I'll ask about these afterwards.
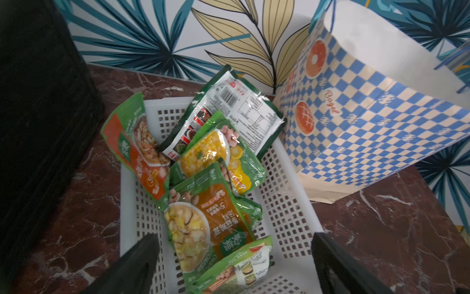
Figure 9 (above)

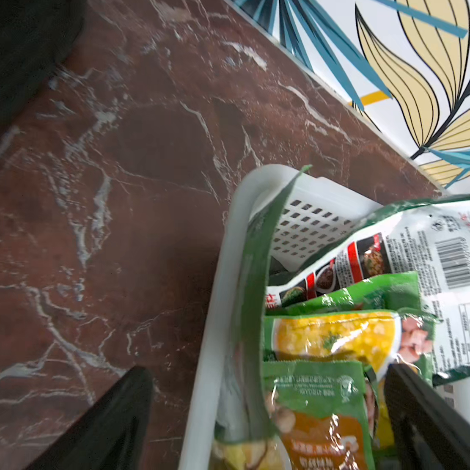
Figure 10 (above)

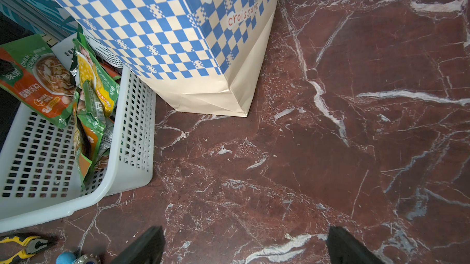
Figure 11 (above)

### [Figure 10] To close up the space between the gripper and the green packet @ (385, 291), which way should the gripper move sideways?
right

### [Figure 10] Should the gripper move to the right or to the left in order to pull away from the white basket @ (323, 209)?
left

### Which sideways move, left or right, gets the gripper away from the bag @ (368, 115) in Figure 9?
left

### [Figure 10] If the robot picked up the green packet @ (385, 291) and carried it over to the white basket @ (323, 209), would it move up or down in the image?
up

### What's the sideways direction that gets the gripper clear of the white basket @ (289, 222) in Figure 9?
left

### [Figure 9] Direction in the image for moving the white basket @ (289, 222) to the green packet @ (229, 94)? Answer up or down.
up

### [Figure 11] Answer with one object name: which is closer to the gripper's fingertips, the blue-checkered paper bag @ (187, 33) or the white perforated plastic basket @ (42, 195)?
blue-checkered paper bag

